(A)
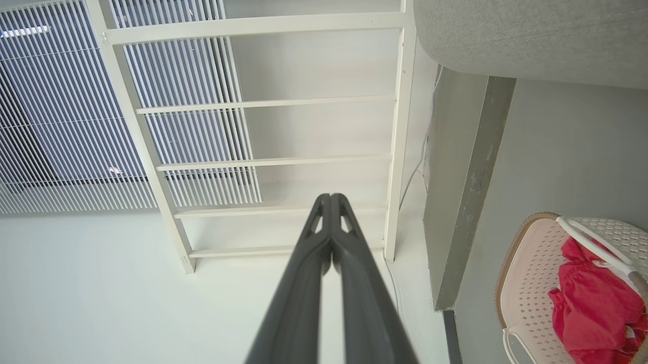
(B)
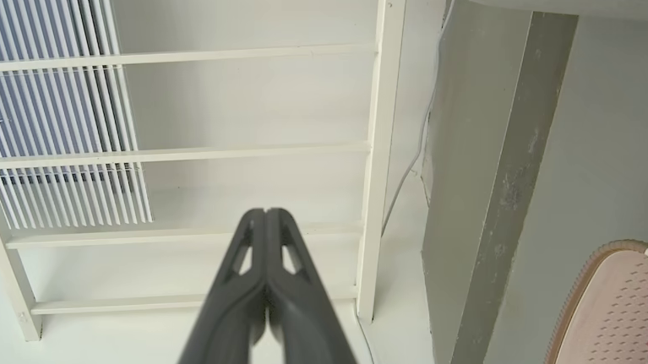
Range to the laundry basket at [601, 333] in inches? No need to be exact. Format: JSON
{"result_in": 21}
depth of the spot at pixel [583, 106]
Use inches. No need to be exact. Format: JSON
{"result_in": 26}
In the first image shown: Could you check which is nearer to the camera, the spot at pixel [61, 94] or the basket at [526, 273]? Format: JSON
{"result": "basket at [526, 273]"}
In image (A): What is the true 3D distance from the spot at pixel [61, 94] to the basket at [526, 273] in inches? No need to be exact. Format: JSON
{"result_in": 61}
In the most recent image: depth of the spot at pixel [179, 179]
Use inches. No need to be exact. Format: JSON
{"result_in": 43}
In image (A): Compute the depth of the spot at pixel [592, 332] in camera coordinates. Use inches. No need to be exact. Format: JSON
{"result_in": 13}
